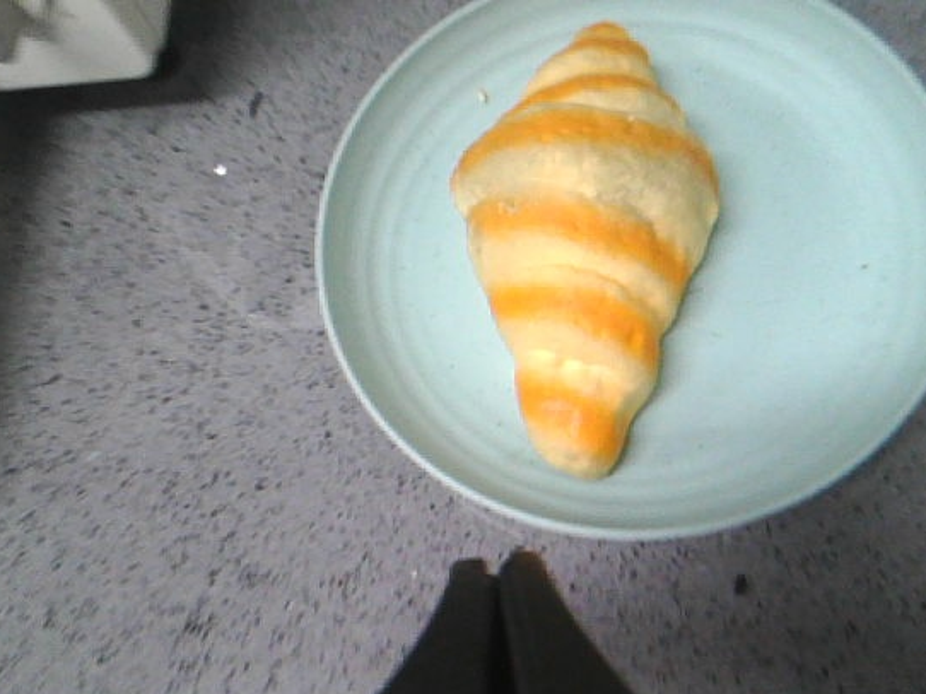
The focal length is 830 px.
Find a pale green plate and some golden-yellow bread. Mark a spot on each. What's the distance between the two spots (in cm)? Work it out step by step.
Pale green plate: at (814, 332), depth ≈ 26.5 cm
Golden-yellow bread: at (586, 195), depth ≈ 24.1 cm
Gap across the image ≈ 8.3 cm
Depth gap = 26.5 - 24.1 = 2.4 cm
Distance = √(gap across the image² + depth gap²) = √(8.3² + 2.4²) = 8.6 cm
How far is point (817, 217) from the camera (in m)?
0.276
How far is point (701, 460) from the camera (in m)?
0.255
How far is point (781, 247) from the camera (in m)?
0.275
